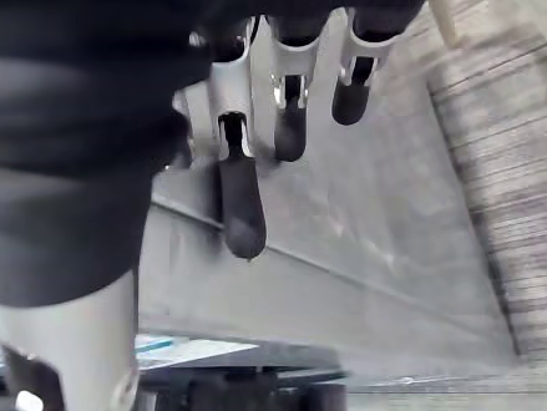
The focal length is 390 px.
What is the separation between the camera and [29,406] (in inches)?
2.91

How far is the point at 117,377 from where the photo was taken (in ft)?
0.26

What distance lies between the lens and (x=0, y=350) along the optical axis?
7.0 centimetres

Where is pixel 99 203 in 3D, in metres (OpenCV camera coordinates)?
(-0.027, 0.000, 0.058)

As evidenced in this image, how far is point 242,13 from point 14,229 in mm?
60

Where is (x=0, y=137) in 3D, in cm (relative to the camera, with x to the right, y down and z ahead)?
(-3.5, -0.9, 4.7)

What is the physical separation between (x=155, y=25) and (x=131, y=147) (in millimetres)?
18

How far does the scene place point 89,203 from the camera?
0.06 meters

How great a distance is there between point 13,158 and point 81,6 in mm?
22

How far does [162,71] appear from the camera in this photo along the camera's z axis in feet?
0.18

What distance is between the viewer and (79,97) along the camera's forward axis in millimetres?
48

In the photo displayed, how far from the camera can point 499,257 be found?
64.5 cm

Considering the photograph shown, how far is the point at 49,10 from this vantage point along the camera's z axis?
0.04 meters

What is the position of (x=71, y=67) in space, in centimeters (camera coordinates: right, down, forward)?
(-2.5, -1.7, 4.6)

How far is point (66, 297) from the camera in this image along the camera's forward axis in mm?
63
